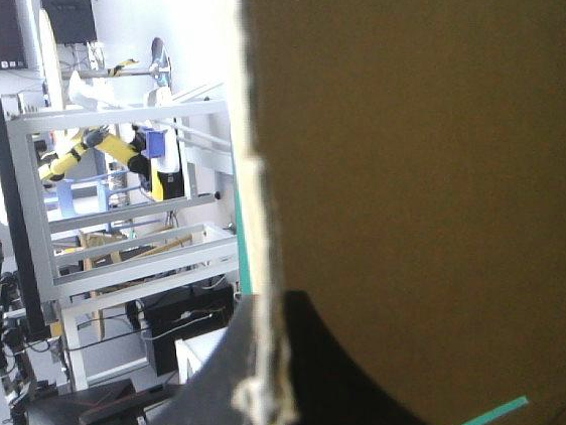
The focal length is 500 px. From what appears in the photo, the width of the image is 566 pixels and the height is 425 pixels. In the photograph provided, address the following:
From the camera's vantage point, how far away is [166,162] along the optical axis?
176.7cm

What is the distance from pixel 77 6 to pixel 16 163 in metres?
2.20

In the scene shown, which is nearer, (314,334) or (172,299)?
(314,334)

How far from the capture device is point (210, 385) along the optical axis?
79 millimetres

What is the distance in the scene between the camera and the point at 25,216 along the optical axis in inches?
43.19

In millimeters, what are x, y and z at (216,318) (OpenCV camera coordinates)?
(-221, 351, 1652)

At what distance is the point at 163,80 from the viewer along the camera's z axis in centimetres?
224.2

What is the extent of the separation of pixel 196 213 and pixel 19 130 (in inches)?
42.33

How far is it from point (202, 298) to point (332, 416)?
1.60 m

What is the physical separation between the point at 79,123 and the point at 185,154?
2.145 feet

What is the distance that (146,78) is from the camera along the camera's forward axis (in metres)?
2.36

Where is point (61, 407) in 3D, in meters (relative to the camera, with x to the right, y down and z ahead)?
(-0.451, 0.398, 1.029)

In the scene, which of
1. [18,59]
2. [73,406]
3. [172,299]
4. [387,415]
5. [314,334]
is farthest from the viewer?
[18,59]

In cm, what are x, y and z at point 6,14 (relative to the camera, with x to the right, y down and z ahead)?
(-159.1, -114.2, 282.8)

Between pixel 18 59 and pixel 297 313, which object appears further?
pixel 18 59

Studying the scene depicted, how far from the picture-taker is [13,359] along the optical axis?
44.44 inches

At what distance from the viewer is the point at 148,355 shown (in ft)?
4.86

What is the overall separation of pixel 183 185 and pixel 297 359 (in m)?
1.95

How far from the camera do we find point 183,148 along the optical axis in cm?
188.6

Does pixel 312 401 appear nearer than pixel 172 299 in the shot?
Yes

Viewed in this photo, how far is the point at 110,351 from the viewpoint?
147.4cm

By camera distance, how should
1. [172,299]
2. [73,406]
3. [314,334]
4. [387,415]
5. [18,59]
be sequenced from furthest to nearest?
[18,59]
[172,299]
[73,406]
[314,334]
[387,415]

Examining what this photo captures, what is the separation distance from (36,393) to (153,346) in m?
0.39
